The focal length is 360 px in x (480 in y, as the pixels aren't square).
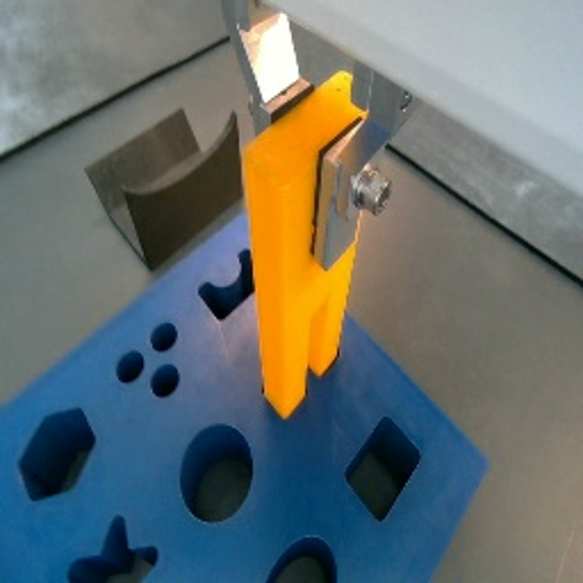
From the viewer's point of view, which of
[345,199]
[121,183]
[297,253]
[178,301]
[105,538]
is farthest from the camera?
[121,183]

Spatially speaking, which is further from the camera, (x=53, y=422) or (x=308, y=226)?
(x=53, y=422)

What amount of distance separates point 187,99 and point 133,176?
150mm

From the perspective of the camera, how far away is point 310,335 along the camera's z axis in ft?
0.697

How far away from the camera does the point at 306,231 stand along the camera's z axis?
132 millimetres

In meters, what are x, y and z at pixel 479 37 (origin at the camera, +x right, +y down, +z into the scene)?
(0.034, -0.033, 0.061)

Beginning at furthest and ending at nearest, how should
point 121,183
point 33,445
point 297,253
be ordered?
point 121,183 → point 33,445 → point 297,253

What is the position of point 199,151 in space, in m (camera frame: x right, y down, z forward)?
(-0.100, -0.125, 0.418)

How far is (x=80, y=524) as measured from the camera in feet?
0.638

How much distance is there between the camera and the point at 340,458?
21.4 cm

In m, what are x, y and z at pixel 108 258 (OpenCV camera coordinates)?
(-0.174, -0.026, 0.350)

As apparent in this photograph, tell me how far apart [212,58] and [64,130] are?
223 millimetres

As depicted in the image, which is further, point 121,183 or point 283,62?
point 121,183

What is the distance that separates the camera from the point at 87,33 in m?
0.443

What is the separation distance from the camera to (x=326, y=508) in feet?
0.657

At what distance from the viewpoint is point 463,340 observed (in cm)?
31.2

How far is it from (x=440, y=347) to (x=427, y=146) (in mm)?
195

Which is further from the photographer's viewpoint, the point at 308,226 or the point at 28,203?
the point at 28,203

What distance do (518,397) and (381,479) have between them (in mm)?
130

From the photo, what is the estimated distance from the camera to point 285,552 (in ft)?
0.641

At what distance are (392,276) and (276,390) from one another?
0.609 feet

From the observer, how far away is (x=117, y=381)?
0.235 metres

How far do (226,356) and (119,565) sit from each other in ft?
0.365
